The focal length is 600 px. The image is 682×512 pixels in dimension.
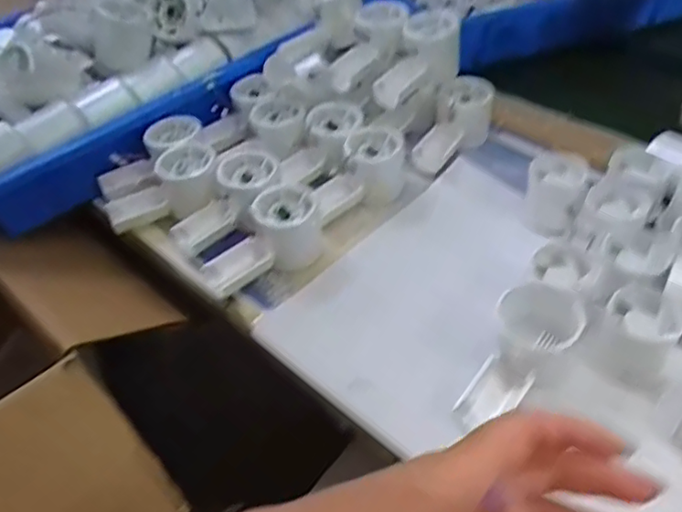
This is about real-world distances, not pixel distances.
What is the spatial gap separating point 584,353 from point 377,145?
0.274 meters

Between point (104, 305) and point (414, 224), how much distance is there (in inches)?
16.78

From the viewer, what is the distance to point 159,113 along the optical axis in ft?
2.064

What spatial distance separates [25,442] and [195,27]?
18.28 inches

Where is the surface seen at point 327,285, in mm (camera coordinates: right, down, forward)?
(-12, 26, 527)

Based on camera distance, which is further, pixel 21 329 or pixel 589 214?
pixel 21 329

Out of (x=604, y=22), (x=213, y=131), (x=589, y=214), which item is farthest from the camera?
(x=604, y=22)

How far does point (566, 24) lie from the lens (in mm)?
815

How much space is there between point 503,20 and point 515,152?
8.11 inches

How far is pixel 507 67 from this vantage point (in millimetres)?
845

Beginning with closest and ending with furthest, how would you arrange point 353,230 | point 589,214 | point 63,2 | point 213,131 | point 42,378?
point 42,378 → point 589,214 → point 353,230 → point 213,131 → point 63,2

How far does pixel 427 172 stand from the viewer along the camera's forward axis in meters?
0.625

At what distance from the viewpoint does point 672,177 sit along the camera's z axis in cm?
52.7

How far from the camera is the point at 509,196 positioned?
0.583 m

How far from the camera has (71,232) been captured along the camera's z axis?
64.5cm

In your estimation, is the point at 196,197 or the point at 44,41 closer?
the point at 196,197

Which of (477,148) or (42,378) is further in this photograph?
(477,148)

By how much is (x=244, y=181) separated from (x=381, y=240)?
0.460ft

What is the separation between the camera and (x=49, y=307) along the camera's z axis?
0.725 m

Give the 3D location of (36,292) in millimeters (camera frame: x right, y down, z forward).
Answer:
(-352, 42, 689)

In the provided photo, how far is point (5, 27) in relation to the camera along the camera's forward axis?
68.3 centimetres

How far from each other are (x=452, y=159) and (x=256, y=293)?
0.835 feet

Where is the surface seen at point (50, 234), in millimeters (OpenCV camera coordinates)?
(-310, -23, 639)
